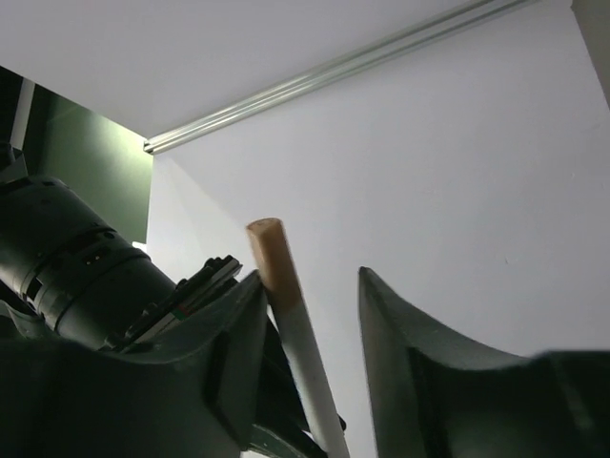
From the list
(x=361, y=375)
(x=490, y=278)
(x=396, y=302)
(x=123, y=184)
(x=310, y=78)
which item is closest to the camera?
(x=396, y=302)

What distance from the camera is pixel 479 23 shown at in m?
0.639

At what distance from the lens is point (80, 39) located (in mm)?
637

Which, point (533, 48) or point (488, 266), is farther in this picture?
point (533, 48)

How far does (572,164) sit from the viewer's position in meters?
0.527

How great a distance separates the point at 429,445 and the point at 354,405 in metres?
0.571

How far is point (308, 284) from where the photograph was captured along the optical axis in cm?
67.3

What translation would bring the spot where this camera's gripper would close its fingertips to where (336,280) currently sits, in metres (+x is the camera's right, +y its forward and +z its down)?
(0.046, 0.501, 0.068)

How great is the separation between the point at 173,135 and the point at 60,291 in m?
0.798

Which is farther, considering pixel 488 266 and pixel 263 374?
pixel 488 266

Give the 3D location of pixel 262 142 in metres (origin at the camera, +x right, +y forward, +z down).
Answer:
(-0.102, 0.804, -0.188)

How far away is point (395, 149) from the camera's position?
0.659 metres

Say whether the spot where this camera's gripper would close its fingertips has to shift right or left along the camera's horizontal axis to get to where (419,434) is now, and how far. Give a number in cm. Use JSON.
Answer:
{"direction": "right", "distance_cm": 1.9}

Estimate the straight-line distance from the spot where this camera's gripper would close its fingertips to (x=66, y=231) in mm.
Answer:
129

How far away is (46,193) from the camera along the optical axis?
19.3 cm

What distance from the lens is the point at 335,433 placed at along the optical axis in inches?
5.81

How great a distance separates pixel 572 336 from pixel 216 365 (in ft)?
1.808

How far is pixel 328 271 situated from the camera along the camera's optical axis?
2.169 ft

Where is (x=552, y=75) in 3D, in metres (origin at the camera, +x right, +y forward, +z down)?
(0.375, 0.569, -0.238)

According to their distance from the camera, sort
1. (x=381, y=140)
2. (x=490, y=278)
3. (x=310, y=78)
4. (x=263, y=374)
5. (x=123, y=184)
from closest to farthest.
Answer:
1. (x=263, y=374)
2. (x=490, y=278)
3. (x=381, y=140)
4. (x=310, y=78)
5. (x=123, y=184)

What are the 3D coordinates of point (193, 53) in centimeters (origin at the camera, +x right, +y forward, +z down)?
(-21.6, 68.7, -32.6)

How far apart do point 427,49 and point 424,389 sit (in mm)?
737

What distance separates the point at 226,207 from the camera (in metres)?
0.805

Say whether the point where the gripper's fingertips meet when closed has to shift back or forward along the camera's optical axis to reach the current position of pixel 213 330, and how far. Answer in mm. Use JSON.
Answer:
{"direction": "back", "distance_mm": 63}

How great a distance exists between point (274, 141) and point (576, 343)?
620 mm

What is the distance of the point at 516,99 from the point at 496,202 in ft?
0.566

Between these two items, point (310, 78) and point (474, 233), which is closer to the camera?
point (474, 233)
